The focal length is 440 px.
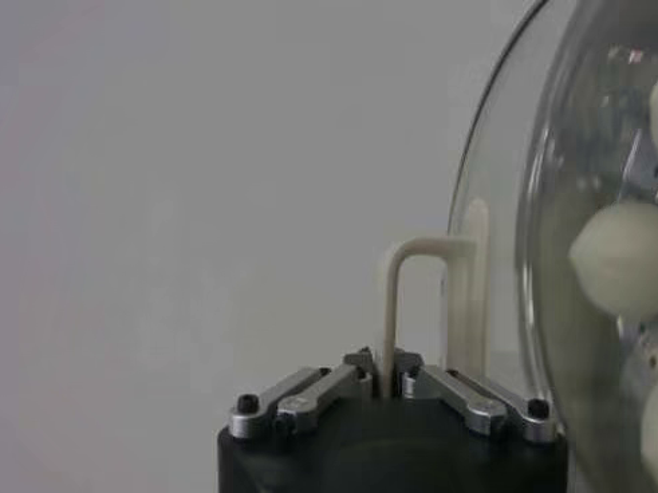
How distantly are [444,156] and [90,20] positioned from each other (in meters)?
0.46

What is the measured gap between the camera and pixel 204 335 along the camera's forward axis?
1.739 ft

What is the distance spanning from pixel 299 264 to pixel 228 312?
10.1 centimetres

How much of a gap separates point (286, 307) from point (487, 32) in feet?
1.31

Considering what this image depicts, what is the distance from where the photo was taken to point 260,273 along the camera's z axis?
1.720 feet

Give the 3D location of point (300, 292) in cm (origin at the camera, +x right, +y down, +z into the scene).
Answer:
(-3.2, 5.4, 51.9)

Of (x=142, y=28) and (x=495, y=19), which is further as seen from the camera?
(x=142, y=28)

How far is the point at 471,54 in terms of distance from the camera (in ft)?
1.67

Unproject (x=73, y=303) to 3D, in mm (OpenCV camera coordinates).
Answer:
(-313, 70, 564)

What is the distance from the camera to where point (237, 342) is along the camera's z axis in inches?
20.70

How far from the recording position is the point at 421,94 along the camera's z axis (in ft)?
1.68

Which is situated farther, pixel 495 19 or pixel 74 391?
pixel 74 391

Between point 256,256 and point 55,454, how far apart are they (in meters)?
0.34

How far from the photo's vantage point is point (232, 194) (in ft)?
1.73

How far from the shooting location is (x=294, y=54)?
52.1 centimetres

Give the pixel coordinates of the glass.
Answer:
[563,202]

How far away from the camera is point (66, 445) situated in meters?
0.55
